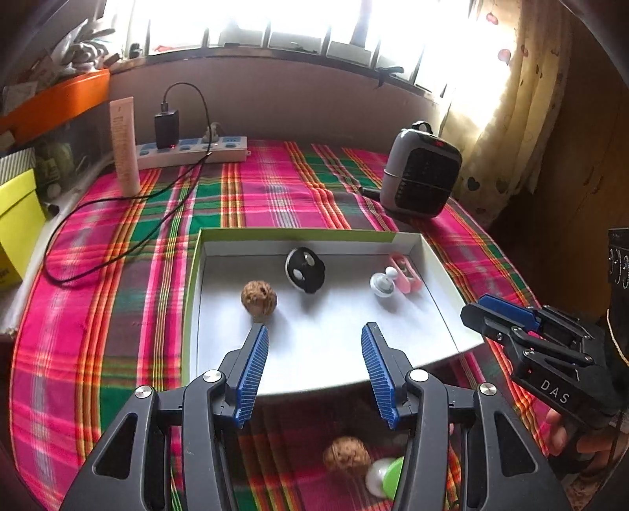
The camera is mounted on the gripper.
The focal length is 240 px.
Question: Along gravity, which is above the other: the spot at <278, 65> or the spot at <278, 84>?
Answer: The spot at <278, 65>

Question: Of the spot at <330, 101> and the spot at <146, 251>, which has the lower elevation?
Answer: The spot at <146, 251>

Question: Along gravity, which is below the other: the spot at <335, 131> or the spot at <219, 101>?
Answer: The spot at <335, 131>

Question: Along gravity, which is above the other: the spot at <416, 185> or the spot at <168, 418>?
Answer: The spot at <168, 418>

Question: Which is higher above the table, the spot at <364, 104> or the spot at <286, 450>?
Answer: The spot at <364, 104>

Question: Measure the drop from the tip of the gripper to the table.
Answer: 59 millimeters

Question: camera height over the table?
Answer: 176 millimeters

